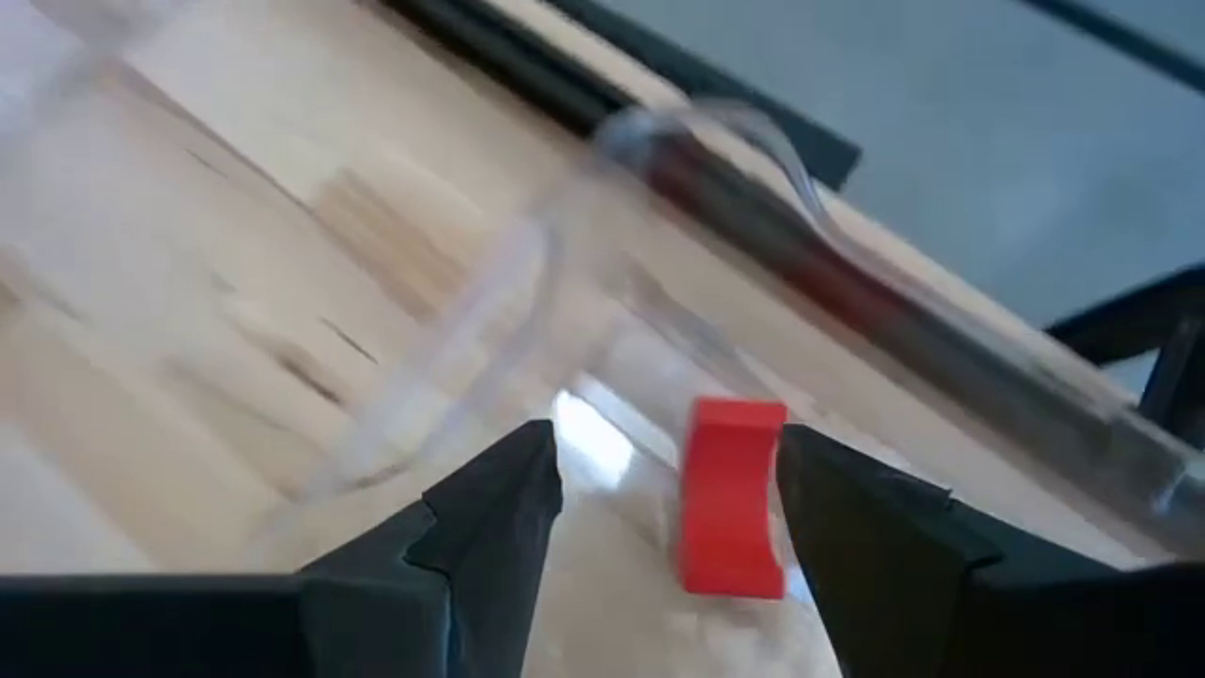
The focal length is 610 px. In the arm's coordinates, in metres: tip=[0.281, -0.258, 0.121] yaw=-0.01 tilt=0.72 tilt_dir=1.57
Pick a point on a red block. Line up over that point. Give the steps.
Red block: at (729, 565)
Where the gripper would land: (646, 507)
Gap right in the image ≈ 0.026 m
Gap up in the image ≈ -0.020 m
Image right, in the arm's axes = (cos(yaw), sin(yaw)) = (cos(-0.01), sin(-0.01)) = (1.000, -0.010)
Image up, in the arm's axes = (-sin(yaw), cos(yaw)) = (0.010, 1.000)
Move = gap right × image right + gap up × image up = 0.026 × (1.000, -0.010) + (-0.020) × (0.010, 1.000) = (0.026, -0.020) m
Goal = tip + move = (0.281, -0.258) + (0.026, -0.020) = (0.307, -0.278) m
Length of the move = √(0.026² + (-0.020)²) = 0.033 m
Already lined up (within 0.02 m)? 0.033 ≥ 0.02, so no
